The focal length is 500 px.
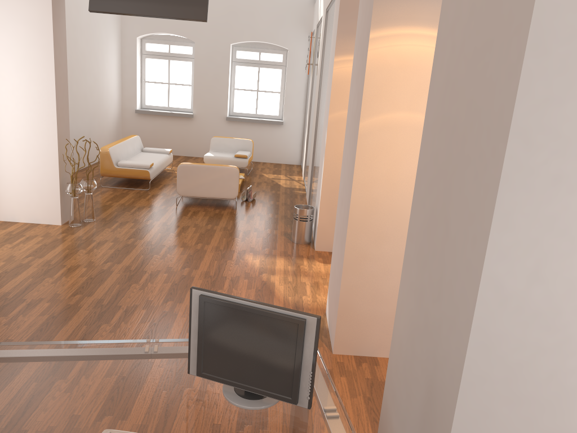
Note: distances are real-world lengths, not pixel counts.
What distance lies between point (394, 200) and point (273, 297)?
1713 millimetres

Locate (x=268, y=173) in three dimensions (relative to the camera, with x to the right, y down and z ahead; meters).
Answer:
(-0.43, -0.92, 10.65)

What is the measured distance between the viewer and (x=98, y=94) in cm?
1011

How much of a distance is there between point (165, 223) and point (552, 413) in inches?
228

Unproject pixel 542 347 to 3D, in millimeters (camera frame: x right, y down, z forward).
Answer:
(643, 332, 1265)

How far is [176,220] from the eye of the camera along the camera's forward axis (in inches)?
267

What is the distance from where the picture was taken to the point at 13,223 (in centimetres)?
612

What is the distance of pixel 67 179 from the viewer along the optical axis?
20.6ft

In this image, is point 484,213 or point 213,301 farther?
point 213,301

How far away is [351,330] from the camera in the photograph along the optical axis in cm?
372

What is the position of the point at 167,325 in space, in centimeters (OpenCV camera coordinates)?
(-97, 87, 399)

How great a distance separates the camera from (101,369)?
2076 mm

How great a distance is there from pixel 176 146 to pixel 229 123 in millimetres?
1398

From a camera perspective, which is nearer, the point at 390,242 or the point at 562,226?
the point at 562,226

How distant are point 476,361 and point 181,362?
1.33m

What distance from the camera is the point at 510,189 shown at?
116cm

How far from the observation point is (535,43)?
3.52 ft

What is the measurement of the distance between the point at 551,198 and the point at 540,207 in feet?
0.10

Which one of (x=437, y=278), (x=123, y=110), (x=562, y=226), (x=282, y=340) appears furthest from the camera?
(x=123, y=110)

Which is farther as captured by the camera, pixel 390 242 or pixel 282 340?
pixel 390 242

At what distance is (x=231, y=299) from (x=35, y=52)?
16.8ft

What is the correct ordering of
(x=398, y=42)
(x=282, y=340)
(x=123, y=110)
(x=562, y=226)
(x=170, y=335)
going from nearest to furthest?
1. (x=562, y=226)
2. (x=282, y=340)
3. (x=398, y=42)
4. (x=170, y=335)
5. (x=123, y=110)

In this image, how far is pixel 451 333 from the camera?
4.53 ft
